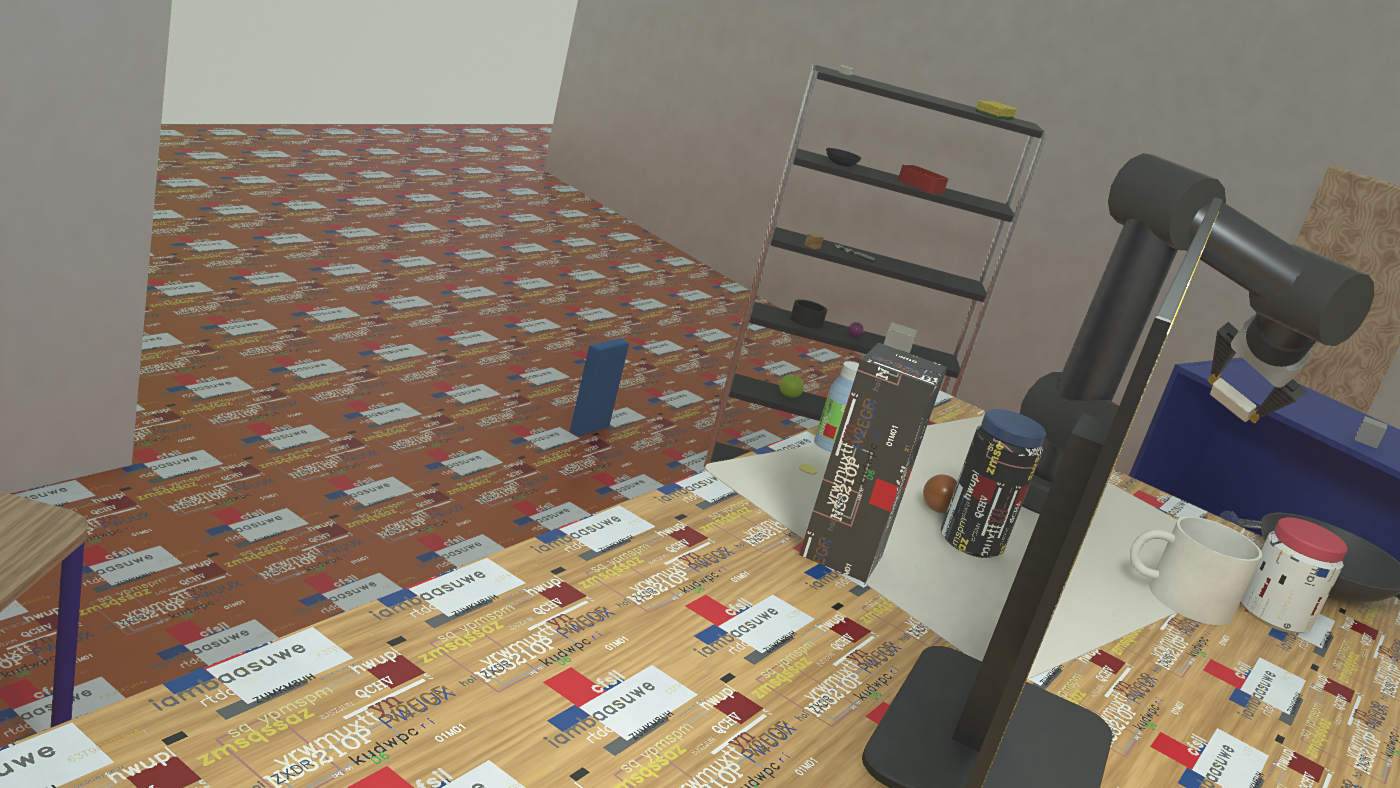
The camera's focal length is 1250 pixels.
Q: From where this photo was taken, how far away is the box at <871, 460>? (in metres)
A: Maybe 1.17 metres.
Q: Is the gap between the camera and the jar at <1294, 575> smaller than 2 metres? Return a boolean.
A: true
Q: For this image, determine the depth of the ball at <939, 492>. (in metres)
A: It's roughly 1.37 metres from the lens.
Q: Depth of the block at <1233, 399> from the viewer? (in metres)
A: That's 1.60 metres.
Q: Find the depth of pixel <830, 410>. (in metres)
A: Maybe 1.47 metres.
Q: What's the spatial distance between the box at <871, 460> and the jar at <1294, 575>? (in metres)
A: ~0.50 metres
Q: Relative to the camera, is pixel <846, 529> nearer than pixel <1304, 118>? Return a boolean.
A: true
